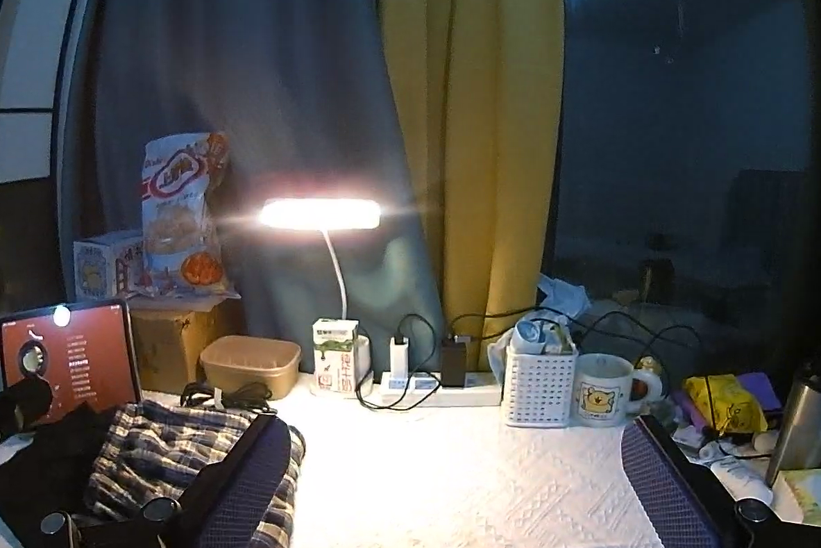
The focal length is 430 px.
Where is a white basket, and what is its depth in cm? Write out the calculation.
Pixel: (538, 381)
Edge pixels: (504, 383), (573, 389)
Span in the image = √((573 - 504)² + (389 - 383)²) = 69 px
True span ≈ 9.8 cm
Depth = focal length · true span / span in the image = 430 · 9.8 / 69 = 61.1 cm
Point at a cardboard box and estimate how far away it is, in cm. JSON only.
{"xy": [168, 337], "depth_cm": 55.1}
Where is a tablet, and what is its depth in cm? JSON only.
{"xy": [91, 378], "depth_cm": 44.6}
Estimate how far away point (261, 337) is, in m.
0.727
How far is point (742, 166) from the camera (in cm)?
75.6
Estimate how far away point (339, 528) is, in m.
0.389
